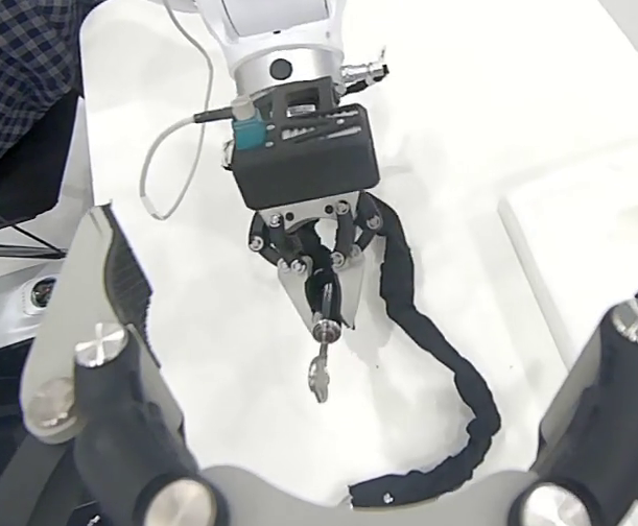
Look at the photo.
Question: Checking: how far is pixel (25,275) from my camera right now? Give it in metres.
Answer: Approx. 0.876 metres

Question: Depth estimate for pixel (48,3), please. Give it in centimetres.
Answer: Approx. 60.6 centimetres

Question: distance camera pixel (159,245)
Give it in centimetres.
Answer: Approx. 52.8 centimetres

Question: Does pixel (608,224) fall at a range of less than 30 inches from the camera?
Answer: Yes

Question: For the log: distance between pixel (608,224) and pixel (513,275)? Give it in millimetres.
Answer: Approx. 94 millimetres

